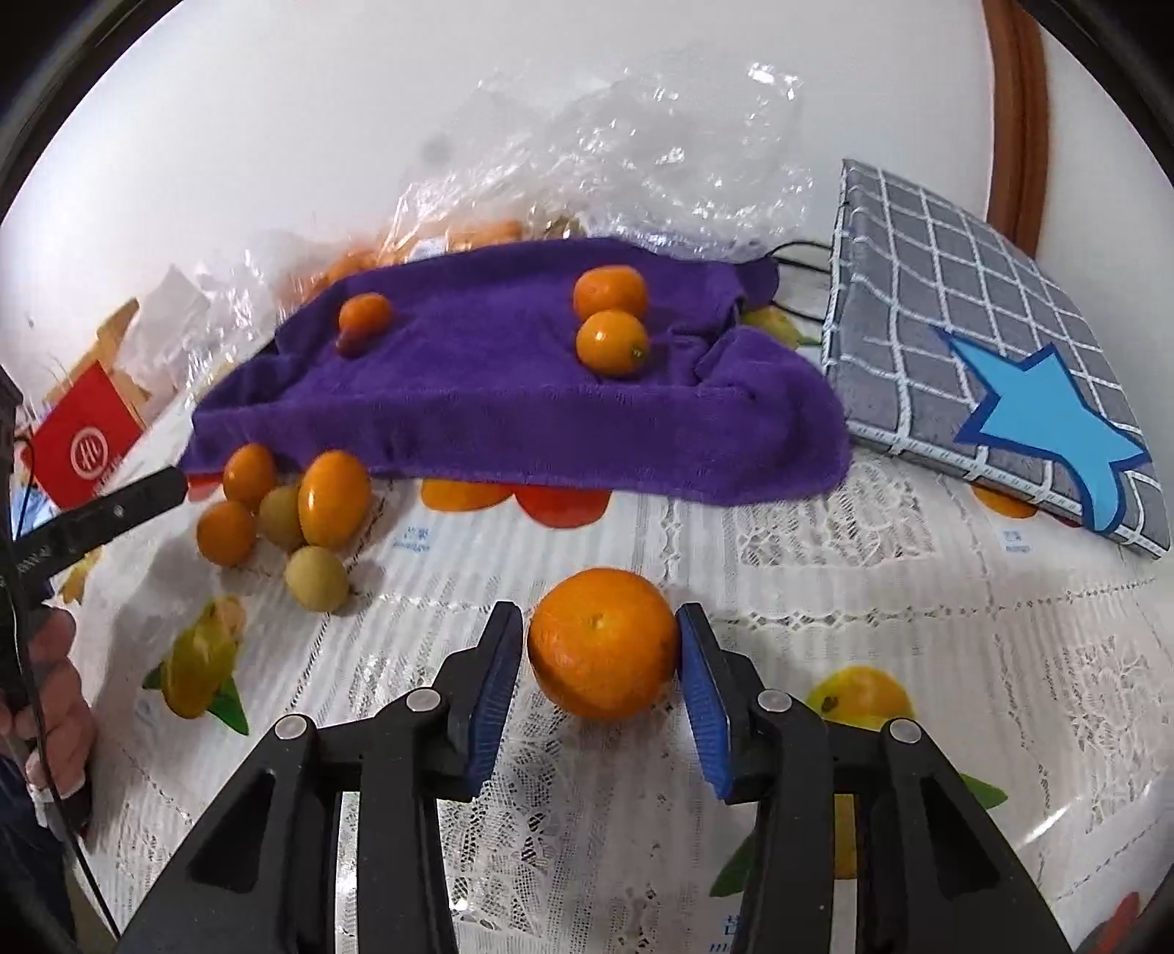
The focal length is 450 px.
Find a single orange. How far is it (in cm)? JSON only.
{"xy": [602, 643], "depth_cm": 9.9}
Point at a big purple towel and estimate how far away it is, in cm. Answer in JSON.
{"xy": [514, 390], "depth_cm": 16.0}
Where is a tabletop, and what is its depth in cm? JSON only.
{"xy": [918, 558], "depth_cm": 13.2}
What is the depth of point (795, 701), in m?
0.075
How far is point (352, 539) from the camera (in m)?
0.172
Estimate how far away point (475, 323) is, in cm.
28.3
